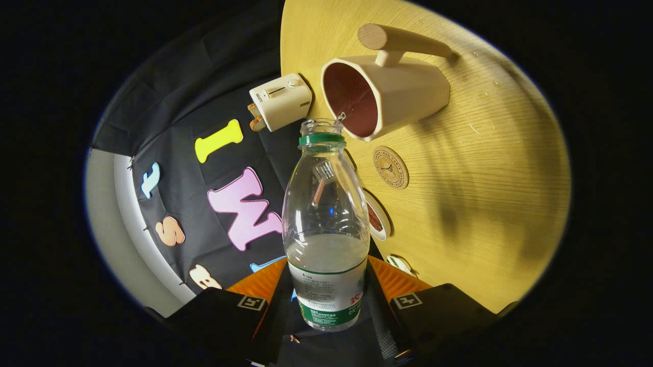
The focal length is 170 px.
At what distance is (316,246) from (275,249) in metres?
0.685

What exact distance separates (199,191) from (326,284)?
87.1 centimetres

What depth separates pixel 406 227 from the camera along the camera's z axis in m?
0.405

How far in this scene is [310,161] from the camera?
0.340 feet

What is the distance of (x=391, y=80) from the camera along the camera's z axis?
0.279 ft

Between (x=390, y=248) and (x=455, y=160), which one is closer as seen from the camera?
(x=455, y=160)

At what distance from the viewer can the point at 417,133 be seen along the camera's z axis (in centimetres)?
20.5

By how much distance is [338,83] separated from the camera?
12.8cm

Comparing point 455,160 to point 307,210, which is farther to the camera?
point 455,160

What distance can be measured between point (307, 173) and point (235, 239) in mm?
763

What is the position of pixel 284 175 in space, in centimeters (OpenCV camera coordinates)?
(-20.2, -7.3, 69.5)

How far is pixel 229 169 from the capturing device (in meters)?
0.674

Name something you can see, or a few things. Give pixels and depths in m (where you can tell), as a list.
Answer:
- table [484,204]
- cup [387,94]: 0.088 m
- bottle [326,230]: 0.099 m

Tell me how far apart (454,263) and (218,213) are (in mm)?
904

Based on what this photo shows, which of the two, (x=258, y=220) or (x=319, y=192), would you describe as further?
(x=258, y=220)

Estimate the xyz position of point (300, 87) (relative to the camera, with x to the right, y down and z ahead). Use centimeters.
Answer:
(-8.3, -31.8, 36.3)

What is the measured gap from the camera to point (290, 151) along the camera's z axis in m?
0.702

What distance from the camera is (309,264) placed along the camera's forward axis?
96 millimetres
